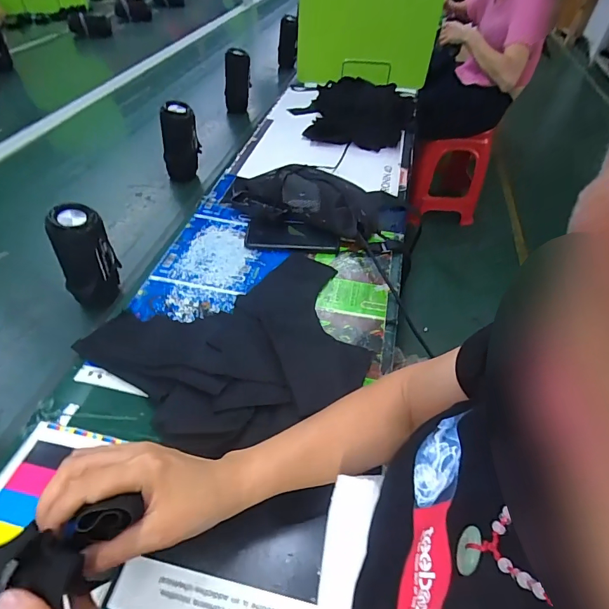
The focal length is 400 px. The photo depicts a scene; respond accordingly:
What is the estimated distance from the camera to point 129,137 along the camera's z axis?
3.266 feet

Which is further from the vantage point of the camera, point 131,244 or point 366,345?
point 131,244

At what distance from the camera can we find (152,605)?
34.1 centimetres

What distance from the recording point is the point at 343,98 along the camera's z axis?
104.3cm

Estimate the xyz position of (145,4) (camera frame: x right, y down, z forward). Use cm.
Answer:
(-66.8, -126.0, 166.7)

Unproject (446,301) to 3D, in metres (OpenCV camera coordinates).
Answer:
(0.552, -0.012, 1.567)

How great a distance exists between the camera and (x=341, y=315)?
22.86 inches

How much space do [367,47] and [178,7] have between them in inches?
53.49

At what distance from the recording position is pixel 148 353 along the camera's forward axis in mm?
498

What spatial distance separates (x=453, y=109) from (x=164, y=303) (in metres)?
1.364

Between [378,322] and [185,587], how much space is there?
1.247ft

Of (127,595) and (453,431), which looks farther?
(127,595)

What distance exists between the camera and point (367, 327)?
1.859 ft

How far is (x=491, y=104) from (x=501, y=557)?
172.3 centimetres

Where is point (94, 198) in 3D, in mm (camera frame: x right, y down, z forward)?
(-393, -198, 740)

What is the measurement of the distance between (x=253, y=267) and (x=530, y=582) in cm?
54.9

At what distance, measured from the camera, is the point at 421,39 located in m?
1.126

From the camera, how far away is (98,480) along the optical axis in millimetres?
278

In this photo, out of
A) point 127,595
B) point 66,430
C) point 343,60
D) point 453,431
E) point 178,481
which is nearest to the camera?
point 453,431

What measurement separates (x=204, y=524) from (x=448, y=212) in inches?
68.60

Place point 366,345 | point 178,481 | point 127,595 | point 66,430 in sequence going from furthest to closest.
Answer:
point 366,345 → point 66,430 → point 127,595 → point 178,481

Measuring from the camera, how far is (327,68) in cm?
115.4

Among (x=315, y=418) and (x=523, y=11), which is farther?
(x=523, y=11)
